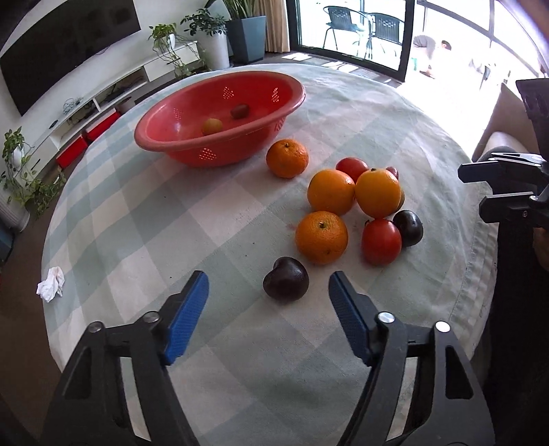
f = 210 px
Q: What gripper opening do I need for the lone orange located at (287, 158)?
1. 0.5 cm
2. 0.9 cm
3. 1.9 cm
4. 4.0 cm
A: 4
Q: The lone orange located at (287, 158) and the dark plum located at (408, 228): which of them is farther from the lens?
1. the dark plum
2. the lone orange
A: 2
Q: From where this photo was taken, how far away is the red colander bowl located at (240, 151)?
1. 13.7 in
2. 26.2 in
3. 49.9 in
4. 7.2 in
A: 4
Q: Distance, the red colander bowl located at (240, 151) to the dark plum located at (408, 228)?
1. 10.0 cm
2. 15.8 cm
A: 2
